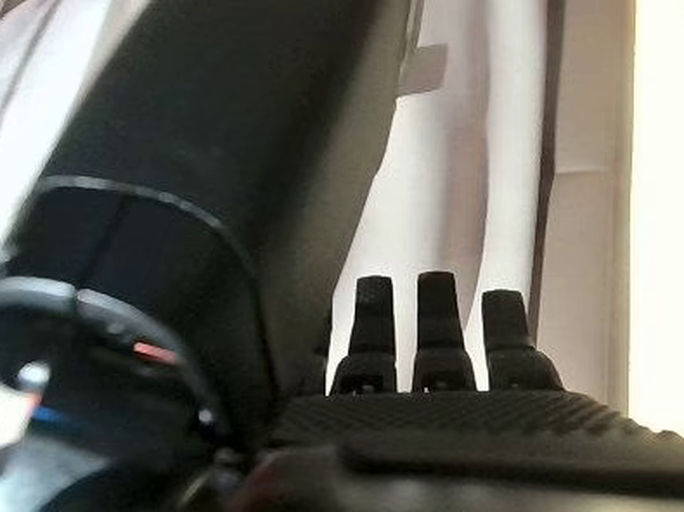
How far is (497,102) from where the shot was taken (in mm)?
488

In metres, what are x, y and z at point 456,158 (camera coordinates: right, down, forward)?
(0.098, -0.086, 0.447)

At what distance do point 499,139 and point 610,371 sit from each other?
228 mm

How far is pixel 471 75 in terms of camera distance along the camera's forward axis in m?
0.479

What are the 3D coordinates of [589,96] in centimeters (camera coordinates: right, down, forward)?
(24.7, -16.1, 51.6)

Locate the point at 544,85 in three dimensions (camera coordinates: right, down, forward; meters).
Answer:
(0.201, -0.171, 0.516)

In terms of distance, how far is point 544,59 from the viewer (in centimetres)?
51.9

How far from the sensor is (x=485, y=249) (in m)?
0.453

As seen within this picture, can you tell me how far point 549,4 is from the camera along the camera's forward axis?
0.548 meters

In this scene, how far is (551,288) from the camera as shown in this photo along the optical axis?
0.467 metres

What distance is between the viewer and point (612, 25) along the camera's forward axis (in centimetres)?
54.1

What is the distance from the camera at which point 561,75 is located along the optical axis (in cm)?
52.7

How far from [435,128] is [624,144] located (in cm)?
20.8

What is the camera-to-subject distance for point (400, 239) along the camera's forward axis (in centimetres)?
40.8

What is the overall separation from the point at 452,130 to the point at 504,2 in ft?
0.534

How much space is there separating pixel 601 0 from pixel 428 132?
0.947 ft

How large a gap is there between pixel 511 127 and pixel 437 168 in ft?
0.358
